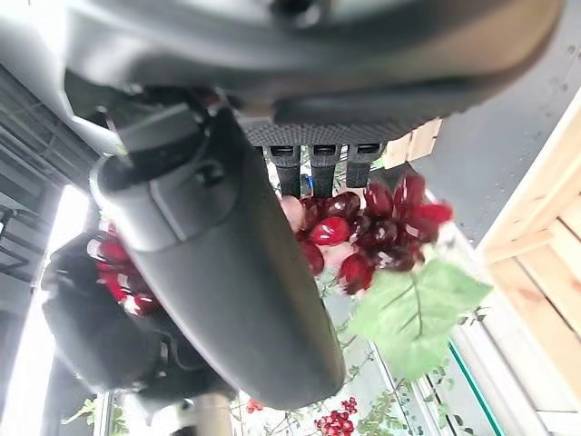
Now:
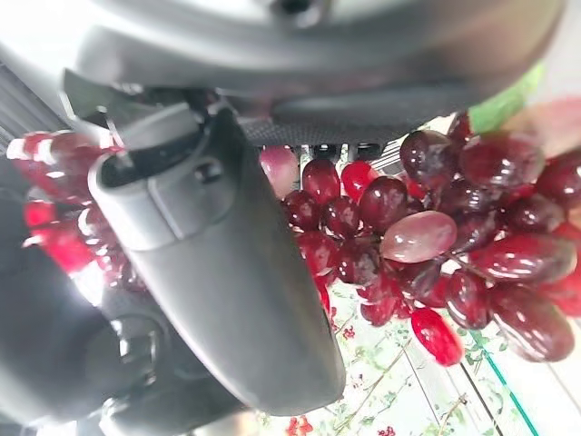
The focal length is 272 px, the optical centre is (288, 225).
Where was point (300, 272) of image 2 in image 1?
on the gripper
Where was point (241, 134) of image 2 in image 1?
on the gripper
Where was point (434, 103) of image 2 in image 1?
on the gripper
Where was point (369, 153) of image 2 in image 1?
on the gripper
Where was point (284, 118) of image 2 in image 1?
on the gripper
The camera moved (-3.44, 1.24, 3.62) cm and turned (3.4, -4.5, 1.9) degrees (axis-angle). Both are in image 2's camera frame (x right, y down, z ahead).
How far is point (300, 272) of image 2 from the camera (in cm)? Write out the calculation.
Same point in image 1: it moves with the camera, so can't triangulate
Estimated depth ≈ 7.2 cm
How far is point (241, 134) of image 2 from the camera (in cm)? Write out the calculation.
Same point in image 1: it moves with the camera, so can't triangulate
Estimated depth ≈ 6.2 cm
